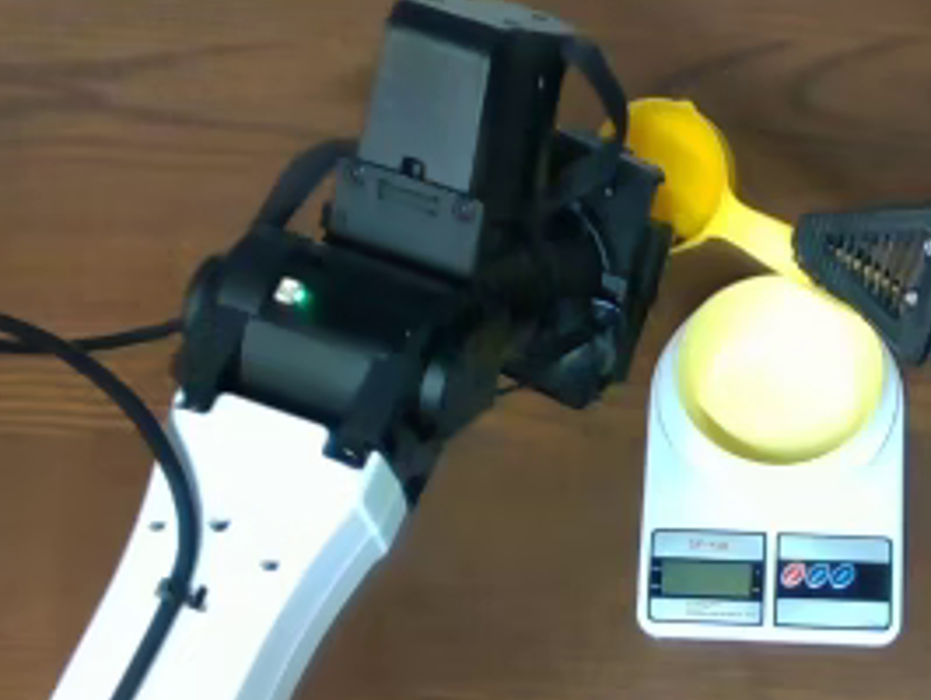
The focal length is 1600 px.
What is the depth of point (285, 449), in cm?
44.9
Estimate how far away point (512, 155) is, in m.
0.517
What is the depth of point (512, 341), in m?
0.564
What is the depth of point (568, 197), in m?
0.615
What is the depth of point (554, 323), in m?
0.587
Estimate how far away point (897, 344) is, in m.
0.647
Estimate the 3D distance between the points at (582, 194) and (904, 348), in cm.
14.3
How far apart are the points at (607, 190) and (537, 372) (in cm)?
8.1
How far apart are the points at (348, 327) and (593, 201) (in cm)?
17.6
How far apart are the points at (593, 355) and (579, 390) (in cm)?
1.6
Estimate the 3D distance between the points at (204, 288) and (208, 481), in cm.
7.0
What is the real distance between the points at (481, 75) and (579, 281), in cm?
12.1
